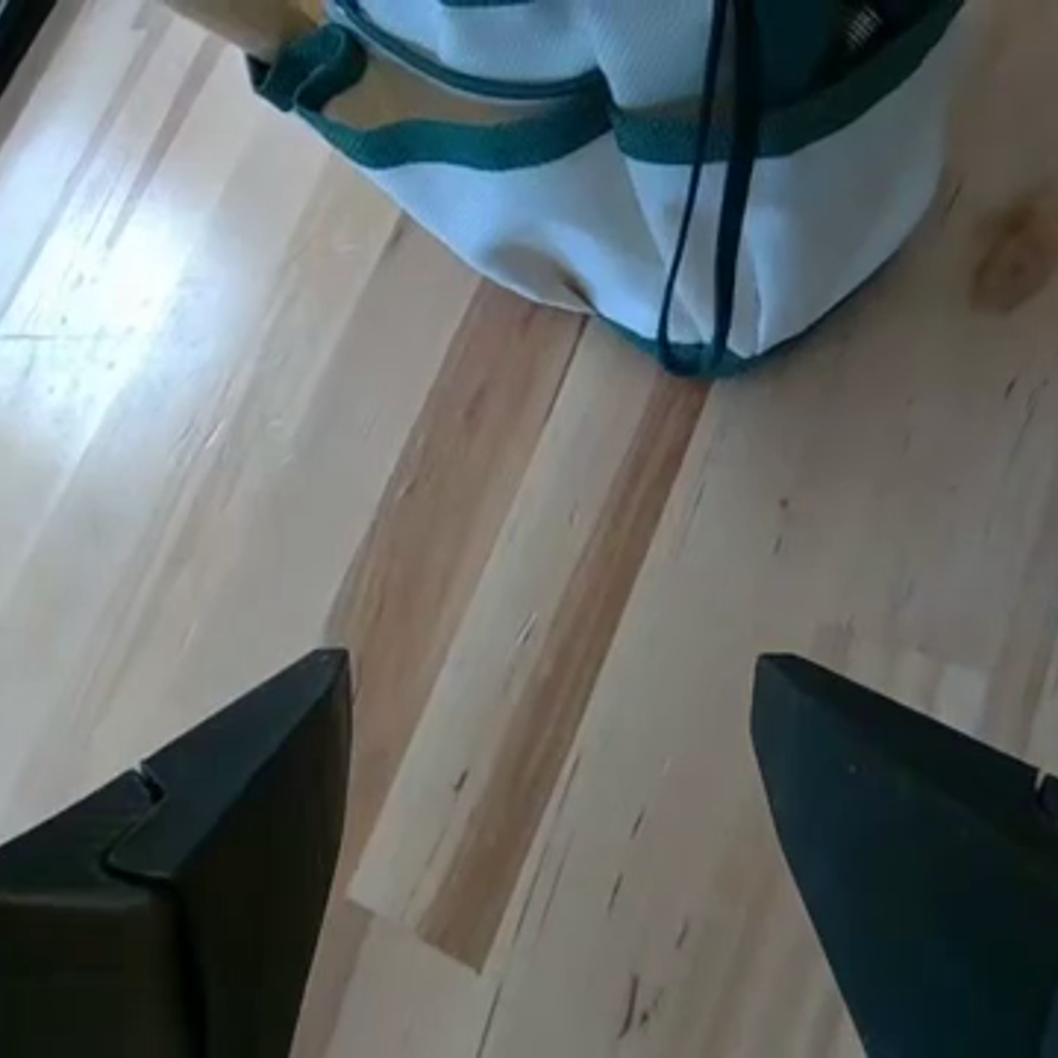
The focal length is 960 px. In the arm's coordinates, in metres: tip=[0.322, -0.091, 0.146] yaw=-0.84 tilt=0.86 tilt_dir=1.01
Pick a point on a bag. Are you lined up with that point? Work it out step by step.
Bag: pixel (671, 177)
Going straight down, the gripper lands at: (686, 871)
Gap right in the picture ~ 0.022 m
Gap up in the picture ~ 0.120 m
Picture right, in the arm's axes = (cos(yaw), sin(yaw)) = (cos(-0.84), sin(-0.84)) = (0.667, -0.745)
Picture up, in the arm's axes = (-sin(yaw), cos(yaw)) = (0.745, 0.667)
Move = gap right * picture right + gap up * picture up = 0.022 * (0.667, -0.745) + 0.120 * (0.745, 0.667) = (0.104, 0.064) m
Target = tip + move = (0.322, -0.091) + (0.104, 0.064) = (0.426, -0.027) m
Distance to move = sqrt(0.104**2 + 0.064**2) = 0.122 m
Lined up (within 0.02 m)? 0.122 >= 0.02, so no
